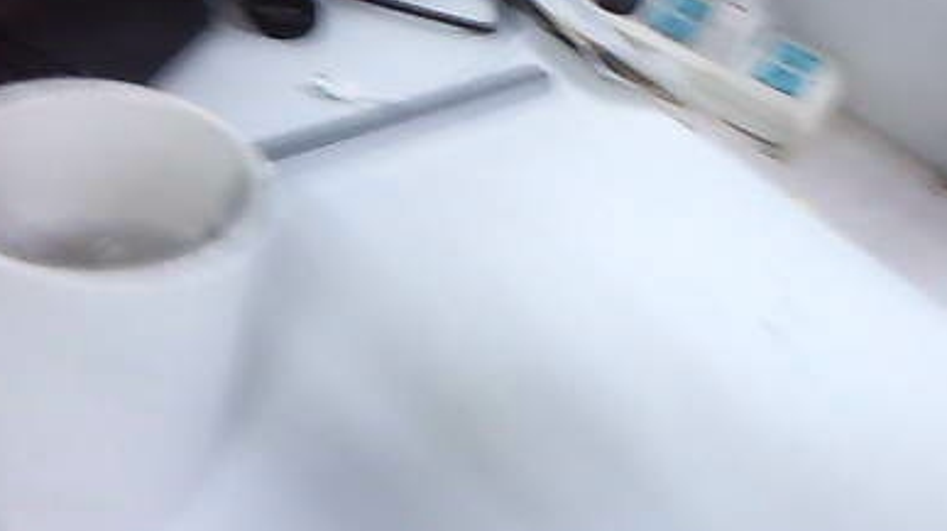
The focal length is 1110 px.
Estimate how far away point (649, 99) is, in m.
0.640
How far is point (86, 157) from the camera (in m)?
0.318
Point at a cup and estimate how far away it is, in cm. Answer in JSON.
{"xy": [69, 226], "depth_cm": 32.8}
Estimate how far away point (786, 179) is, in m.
0.723
